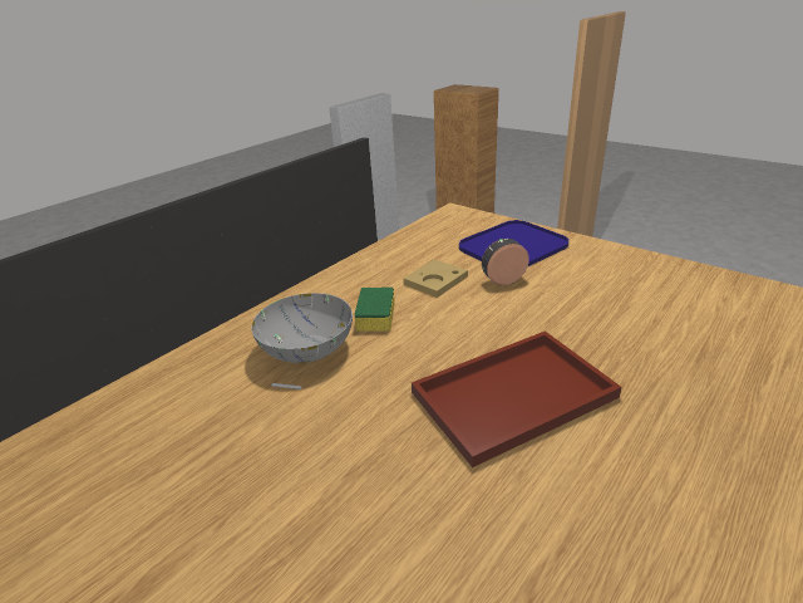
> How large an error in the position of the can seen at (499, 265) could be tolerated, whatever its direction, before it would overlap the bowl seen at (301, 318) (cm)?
27.5
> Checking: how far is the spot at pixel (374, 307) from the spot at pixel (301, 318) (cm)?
12.7
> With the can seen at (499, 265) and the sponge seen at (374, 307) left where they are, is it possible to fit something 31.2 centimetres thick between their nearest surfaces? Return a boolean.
false
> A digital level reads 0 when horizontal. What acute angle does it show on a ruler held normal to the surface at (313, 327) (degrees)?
53
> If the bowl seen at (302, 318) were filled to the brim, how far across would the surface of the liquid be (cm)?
15.5
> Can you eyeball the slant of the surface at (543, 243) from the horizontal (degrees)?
0
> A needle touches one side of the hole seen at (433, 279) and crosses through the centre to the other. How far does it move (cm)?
4.0
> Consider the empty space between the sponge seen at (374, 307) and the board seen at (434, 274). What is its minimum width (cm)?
6.2
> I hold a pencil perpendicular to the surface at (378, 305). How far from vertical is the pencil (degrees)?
0
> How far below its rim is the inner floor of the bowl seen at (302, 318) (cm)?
5.8
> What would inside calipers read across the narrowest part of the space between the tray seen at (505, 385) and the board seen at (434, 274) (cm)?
20.6
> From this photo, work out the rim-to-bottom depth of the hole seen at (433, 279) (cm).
0.9
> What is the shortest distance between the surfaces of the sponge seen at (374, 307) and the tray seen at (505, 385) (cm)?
15.5
